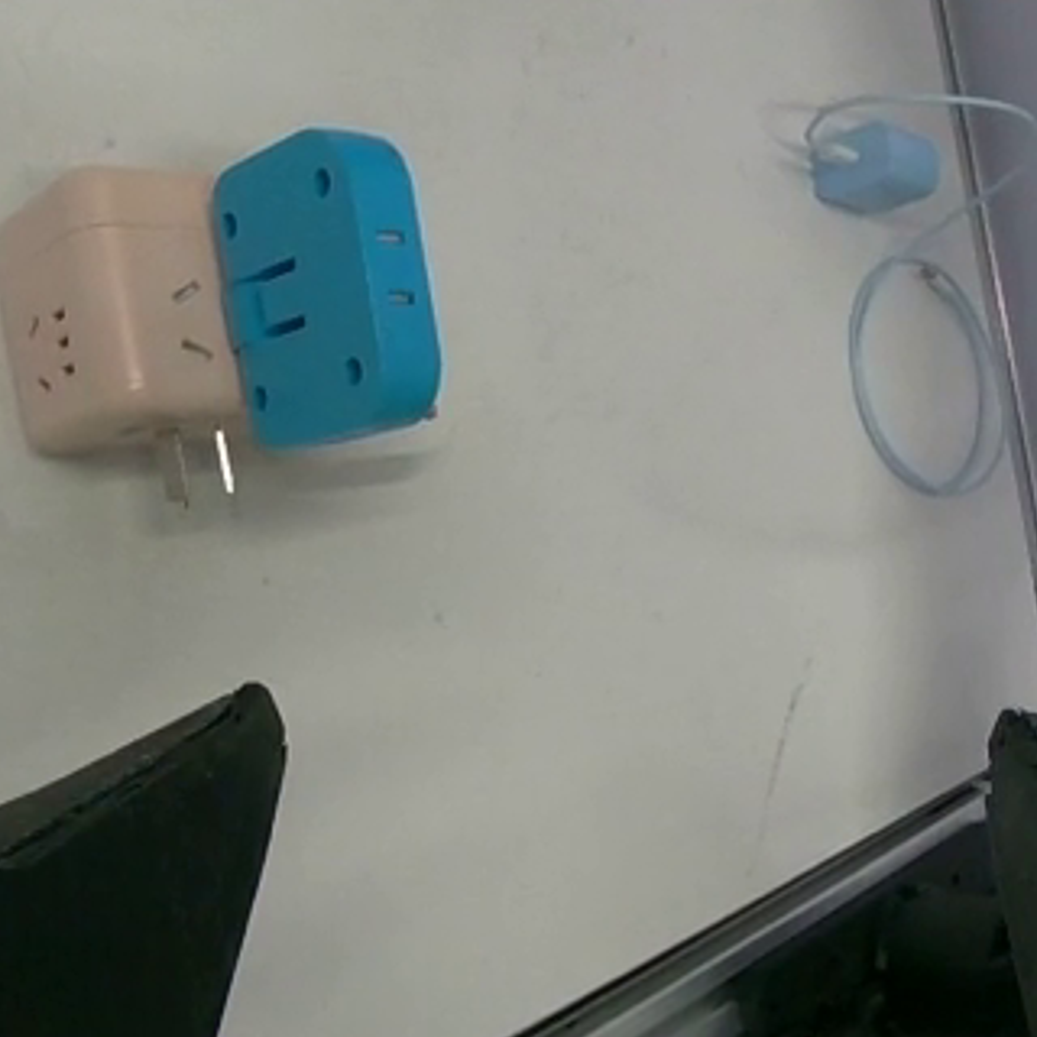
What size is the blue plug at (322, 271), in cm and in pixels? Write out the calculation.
True size ≈ 6.4 cm
Edges: (300, 134), (350, 435)
Apparent size = √((350 − 300)² + (435 − 134)²) = 305 px
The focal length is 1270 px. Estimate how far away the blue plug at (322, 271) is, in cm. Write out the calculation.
Distance from the camera = focal length × true size ÷ apparent size = 1270 × 6.4 ÷ 305 = 26.6 cm
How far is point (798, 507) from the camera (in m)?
0.550
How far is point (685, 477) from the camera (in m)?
0.498
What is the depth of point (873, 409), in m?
0.599
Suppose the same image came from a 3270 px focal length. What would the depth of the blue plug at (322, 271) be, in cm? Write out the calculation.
Distance from the camera = focal length × true size ÷ apparent size = 3270 × 6.4 ÷ 305 = 68.6 cm
